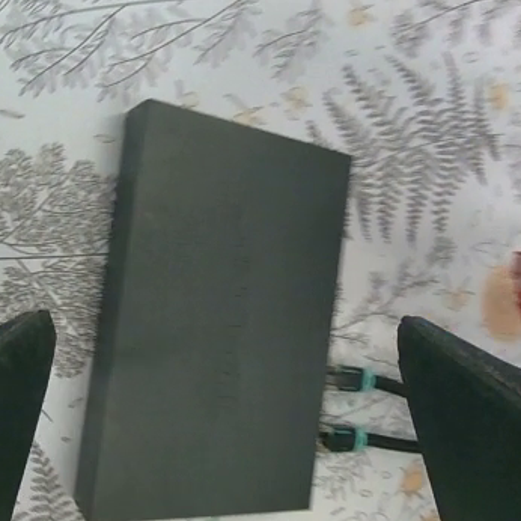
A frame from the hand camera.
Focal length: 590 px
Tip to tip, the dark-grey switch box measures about 156mm.
